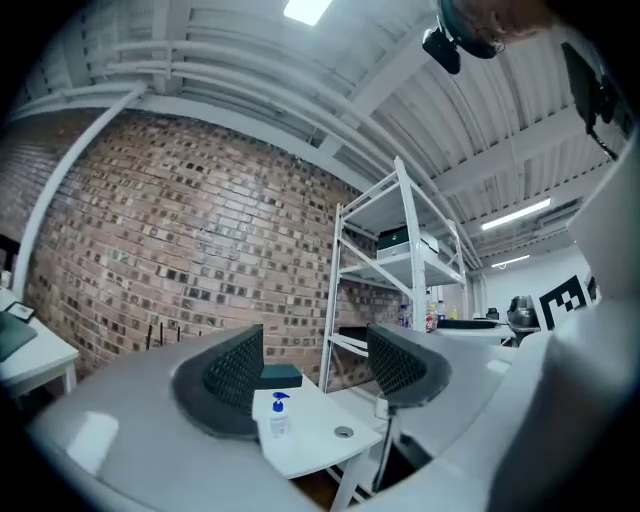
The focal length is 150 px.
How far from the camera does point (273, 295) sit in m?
0.817

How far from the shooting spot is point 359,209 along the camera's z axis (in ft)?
3.318

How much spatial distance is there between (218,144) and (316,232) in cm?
97.7

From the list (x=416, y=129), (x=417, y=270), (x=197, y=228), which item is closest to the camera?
(x=417, y=270)

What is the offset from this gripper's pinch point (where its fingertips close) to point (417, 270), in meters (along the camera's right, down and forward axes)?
(0.361, 0.012, 0.402)

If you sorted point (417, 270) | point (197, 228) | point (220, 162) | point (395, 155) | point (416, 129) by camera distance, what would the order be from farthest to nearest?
point (395, 155), point (416, 129), point (220, 162), point (197, 228), point (417, 270)

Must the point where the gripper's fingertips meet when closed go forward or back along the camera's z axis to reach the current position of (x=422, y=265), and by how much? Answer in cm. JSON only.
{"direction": "forward", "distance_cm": 40.8}

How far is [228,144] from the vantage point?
0.861 meters

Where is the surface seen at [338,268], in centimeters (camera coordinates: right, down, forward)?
(12.6, 10.3, 101.6)

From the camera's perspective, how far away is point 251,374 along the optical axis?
2.67 inches

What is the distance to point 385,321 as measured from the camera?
123.0 cm

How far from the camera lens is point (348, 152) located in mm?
1690

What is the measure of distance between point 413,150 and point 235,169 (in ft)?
6.563

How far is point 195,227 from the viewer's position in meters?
0.675

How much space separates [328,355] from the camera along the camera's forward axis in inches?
32.38

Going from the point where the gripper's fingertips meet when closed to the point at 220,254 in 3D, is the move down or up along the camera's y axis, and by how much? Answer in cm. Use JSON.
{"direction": "up", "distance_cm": 4.7}

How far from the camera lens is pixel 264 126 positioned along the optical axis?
3.448 feet

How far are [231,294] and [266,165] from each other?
2.998 ft

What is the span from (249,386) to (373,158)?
5.774 feet

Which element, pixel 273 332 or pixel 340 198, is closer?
pixel 273 332

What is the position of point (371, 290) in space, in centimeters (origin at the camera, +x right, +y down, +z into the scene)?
(43.5, 31.5, 121.8)

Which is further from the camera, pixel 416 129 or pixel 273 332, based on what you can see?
pixel 416 129

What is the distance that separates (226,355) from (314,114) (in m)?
1.515

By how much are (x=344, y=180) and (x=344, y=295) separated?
42.71 inches

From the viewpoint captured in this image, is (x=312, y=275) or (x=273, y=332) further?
(x=312, y=275)

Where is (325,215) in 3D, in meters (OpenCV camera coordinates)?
(0.043, -0.298, 1.161)

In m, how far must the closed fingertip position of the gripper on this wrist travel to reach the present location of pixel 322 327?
0.914
